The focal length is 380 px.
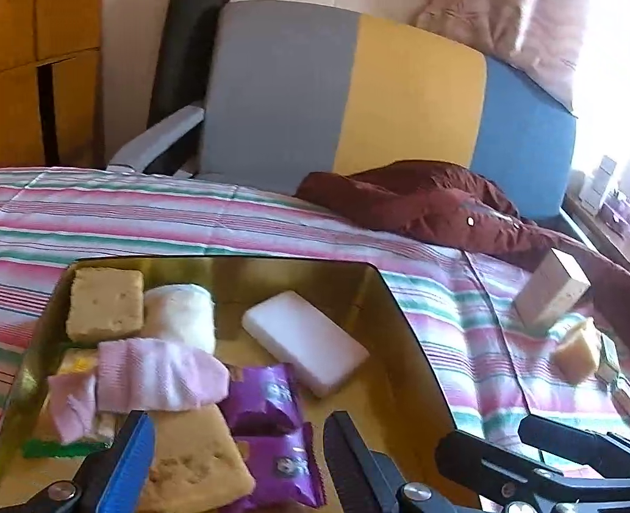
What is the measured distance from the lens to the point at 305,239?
17.84 inches

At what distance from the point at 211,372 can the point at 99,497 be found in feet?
0.536

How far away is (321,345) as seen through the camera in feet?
0.953

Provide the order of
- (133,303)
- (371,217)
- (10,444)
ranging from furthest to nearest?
1. (371,217)
2. (133,303)
3. (10,444)

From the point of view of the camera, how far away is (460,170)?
0.635 m

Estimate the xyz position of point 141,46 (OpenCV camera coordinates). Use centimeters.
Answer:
(-56.9, -79.2, 110.4)

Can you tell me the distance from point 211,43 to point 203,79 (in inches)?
4.66

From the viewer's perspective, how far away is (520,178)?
3.286ft

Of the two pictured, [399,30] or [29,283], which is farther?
[399,30]

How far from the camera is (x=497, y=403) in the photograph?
30.9 cm

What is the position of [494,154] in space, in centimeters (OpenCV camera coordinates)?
(53.0, -30.7, 98.2)

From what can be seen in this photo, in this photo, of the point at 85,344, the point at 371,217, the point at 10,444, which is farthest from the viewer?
the point at 371,217

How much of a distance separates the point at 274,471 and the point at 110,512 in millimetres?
144

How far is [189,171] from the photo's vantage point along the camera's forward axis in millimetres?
1054

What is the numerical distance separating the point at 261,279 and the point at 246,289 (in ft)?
0.053

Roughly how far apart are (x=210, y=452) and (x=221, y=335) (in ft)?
0.441

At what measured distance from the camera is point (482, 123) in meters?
0.954

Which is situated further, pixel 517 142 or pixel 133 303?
pixel 517 142

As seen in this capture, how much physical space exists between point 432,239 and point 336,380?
30.2cm

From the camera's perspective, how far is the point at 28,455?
0.448ft

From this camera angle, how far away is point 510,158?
98.3 cm

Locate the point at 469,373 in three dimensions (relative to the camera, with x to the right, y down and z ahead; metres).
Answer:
(0.158, 0.108, 0.339)

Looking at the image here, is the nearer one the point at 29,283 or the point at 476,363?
the point at 29,283
